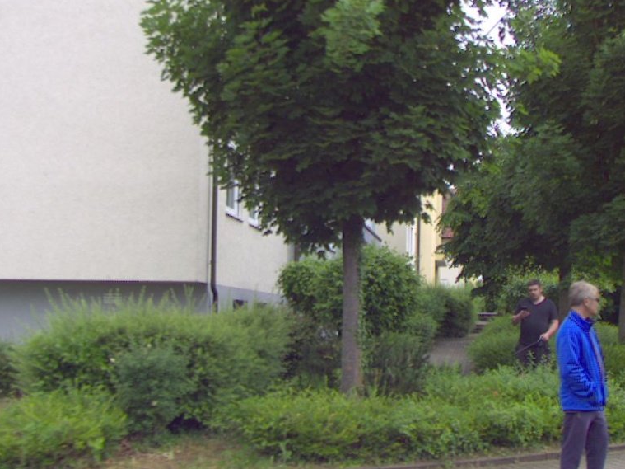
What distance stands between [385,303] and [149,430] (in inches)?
194

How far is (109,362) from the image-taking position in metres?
7.54

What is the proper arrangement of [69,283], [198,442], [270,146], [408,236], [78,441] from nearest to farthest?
[78,441]
[198,442]
[270,146]
[69,283]
[408,236]

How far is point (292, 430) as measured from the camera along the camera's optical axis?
710cm

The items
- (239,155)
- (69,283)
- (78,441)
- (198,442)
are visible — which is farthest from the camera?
(69,283)

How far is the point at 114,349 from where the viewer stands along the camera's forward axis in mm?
7553

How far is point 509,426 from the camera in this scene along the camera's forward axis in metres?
8.10

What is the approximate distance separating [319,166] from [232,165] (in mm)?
1581

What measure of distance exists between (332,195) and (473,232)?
65.3ft

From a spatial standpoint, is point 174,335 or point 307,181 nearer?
point 174,335

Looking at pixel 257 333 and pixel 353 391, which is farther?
pixel 257 333

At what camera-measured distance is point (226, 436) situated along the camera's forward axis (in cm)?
817

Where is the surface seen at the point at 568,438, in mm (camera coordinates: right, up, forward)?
(1894, -1466, 6139)

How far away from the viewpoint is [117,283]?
40.4ft

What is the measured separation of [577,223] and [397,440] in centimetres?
684

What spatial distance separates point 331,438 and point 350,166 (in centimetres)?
267

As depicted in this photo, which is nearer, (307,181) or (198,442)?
(198,442)

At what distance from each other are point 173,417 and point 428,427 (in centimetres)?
238

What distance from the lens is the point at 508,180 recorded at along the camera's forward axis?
18.0 m

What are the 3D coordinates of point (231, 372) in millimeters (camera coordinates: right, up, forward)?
(-836, -1364, 8254)

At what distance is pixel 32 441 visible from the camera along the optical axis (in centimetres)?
634

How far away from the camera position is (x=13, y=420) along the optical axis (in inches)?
263

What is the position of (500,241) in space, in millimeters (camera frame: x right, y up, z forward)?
(4182, -187, 18827)
